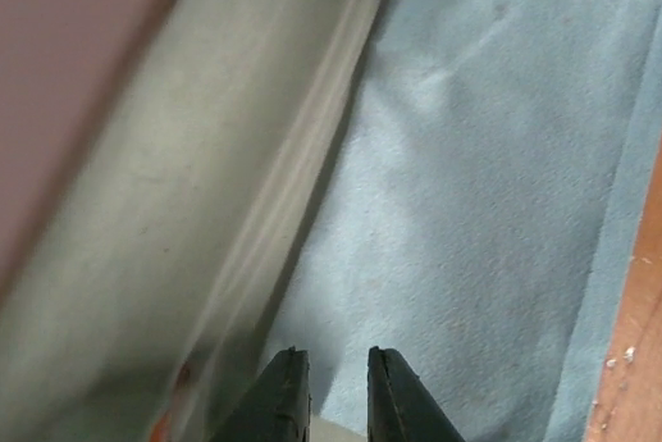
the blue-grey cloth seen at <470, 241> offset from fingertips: 3.0 centimetres to the right / 1.6 centimetres up / 2.7 centimetres forward
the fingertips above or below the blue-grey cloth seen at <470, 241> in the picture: below
